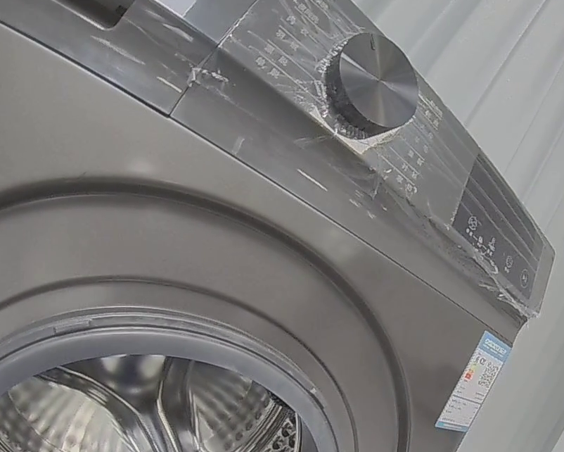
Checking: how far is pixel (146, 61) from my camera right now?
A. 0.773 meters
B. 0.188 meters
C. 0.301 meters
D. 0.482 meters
B
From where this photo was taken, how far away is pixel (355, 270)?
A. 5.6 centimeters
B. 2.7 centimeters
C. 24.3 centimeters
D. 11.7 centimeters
C
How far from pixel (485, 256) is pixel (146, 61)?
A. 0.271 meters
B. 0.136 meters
A
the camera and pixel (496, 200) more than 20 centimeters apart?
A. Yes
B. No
A
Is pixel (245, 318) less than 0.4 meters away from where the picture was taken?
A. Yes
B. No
A
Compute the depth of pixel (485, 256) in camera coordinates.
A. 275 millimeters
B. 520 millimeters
A
